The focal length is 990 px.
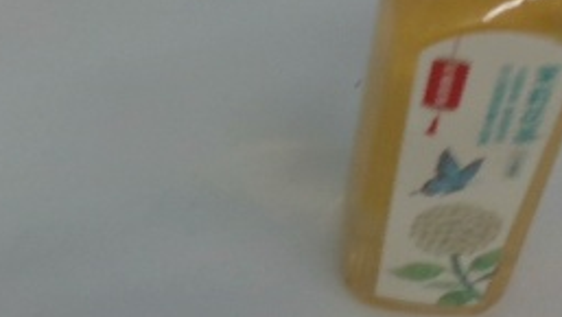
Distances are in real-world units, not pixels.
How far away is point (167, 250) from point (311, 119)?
10.0 centimetres

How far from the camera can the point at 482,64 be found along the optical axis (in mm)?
274

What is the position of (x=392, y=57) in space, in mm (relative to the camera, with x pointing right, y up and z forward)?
(32, 29, 286)

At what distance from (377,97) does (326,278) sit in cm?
10.7

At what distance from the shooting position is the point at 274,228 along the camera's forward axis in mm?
403

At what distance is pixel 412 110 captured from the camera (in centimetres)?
29.1

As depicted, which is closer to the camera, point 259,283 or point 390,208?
point 390,208

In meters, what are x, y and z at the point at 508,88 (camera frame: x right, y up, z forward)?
(0.062, 0.019, 0.279)

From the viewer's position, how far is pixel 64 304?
14.60 inches

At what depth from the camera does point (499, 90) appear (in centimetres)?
28.0

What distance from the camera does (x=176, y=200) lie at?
41.1 cm

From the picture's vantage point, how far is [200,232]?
0.40 m

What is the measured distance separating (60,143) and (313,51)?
134 millimetres

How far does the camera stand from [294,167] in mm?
428

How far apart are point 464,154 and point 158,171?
164mm

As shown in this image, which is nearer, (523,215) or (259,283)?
(523,215)

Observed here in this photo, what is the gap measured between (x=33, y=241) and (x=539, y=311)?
0.20 metres

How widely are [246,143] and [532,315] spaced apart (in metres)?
0.14

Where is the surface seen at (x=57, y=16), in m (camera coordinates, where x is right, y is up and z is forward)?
(-0.115, 0.073, 0.503)

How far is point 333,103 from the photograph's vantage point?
0.46 metres
